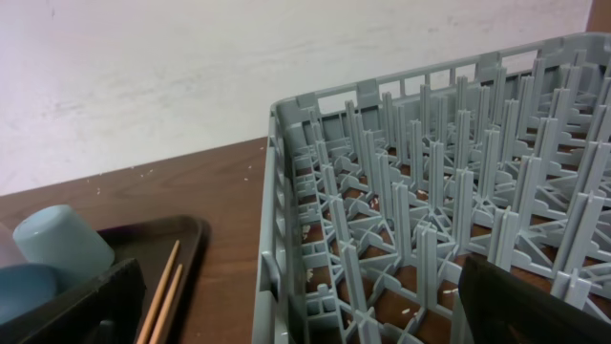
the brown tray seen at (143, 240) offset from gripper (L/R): 211 mm left
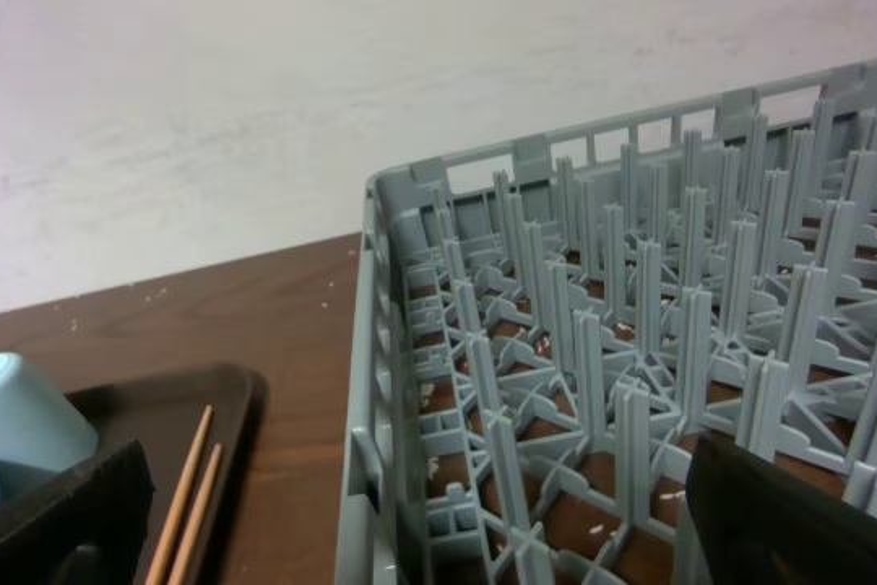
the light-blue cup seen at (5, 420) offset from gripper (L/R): 261 mm left
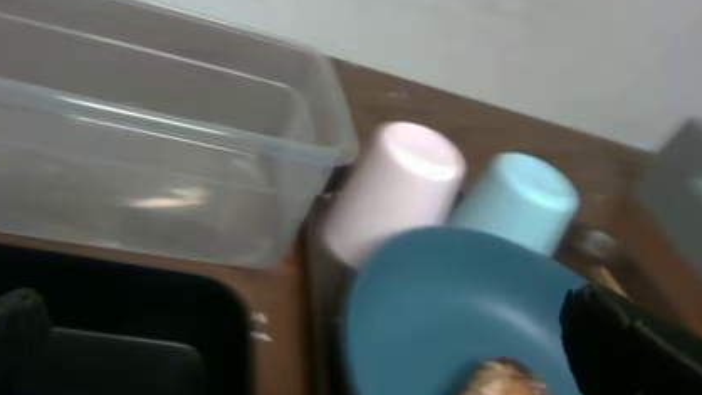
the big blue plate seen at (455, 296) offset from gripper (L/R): 94 mm right
